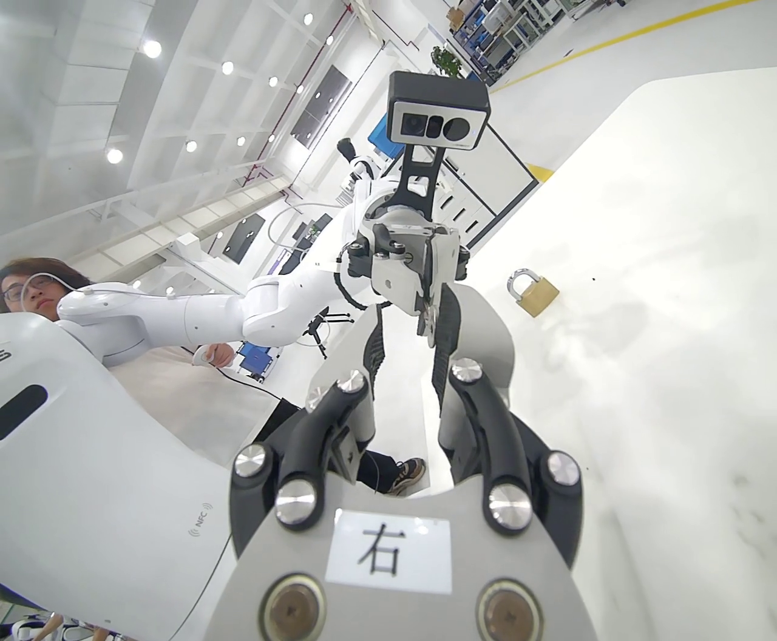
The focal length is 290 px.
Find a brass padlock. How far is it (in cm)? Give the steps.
Position in the image: (541, 292)
Edge pixels: (518, 303), (541, 277)
Apparent span = √((541 - 518)² + (303 - 277)²) = 35 px
Physical span ≈ 4.0 cm
Distance = focal length × physical span / apparent span = 290 × 4.0 / 35 = 33.1 cm
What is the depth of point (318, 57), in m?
5.224
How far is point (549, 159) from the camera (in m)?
2.226
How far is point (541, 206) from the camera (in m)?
0.488
